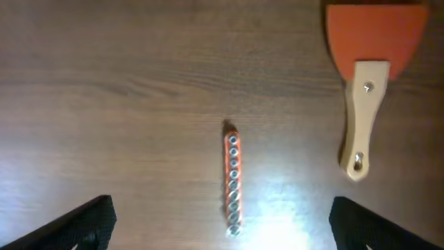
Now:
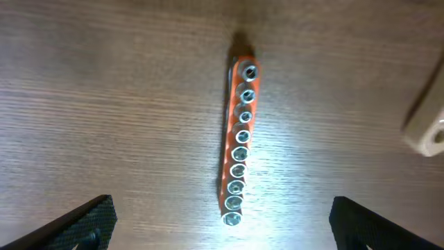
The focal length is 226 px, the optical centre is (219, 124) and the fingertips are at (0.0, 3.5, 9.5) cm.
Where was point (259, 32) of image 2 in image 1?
[237, 117]
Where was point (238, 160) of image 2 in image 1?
[233, 188]
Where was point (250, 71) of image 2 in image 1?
[232, 139]
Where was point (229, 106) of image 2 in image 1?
[226, 157]
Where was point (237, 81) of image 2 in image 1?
[228, 144]
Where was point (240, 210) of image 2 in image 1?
[239, 223]
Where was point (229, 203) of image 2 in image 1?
[232, 218]
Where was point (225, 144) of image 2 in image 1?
[225, 180]
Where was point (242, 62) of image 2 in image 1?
[229, 133]
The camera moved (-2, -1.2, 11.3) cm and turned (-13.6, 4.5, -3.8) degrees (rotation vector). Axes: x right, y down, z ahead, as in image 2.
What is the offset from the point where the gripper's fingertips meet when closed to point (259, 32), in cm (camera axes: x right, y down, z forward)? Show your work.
In image 1: (237, 117)
Lens distortion: small
Corrected for the turn = (237, 117) rotated by (13.6, -4.5, 3.8) degrees = (222, 63)
Disparity in x = 222 - 259 = -37 px
Pixels from centre = 222 - 219 = 3 px
Depth = (focal length * move right - pixels from centre * move ahead) / disparity = (226 * (-2) - 3 * 11.3) / (-37) = (-452 - 33.9) / (-37) = -485.9 / (-37) = 13.1 cm
Right of the camera = (x - centre x) * depth / focal length = (259 - 219) * 13.1 / 226 = 2.3 cm
Down from the camera = (y - centre y) * depth / focal length = (32 - 124) * 13.1 / 226 = -5.3 cm
Offset = (right, down, depth) - fingertips = (2.3, -5.3, 13.1) - (0.0, 3.5, 9.5) = (2.3, -8.8, 3.6) cm
Would closing now pinch that exact spot? no
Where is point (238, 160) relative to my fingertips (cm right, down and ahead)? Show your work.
In image 1: (233, 188)
Lens distortion: small
Corrected for the turn = (233, 188) rotated by (13.6, -4.5, 3.8) degrees = (213, 133)
Disparity in y = 133 - 160 = -27 px
Pixels from centre = 133 - 124 = 9 px
Depth = (focal length * move down - pixels from centre * move ahead) / disparity = (226 * (-1.2) - 9 * 11.3) / (-27) = (-271.2 - 101.7) / (-27) = -372.9 / (-27) = 13.8 cm
Right of the camera = (x - centre x) * depth / focal length = (238 - 219) * 13.8 / 226 = 1.2 cm
Down from the camera = (y - centre y) * depth / focal length = (160 - 124) * 13.8 / 226 = 2.2 cm
Offset = (right, down, depth) - fingertips = (1.2, 2.2, 13.8) - (0.0, 3.5, 9.5) = (1.2, -1.3, 4.3) cm
Would closing now pinch that exact spot? no
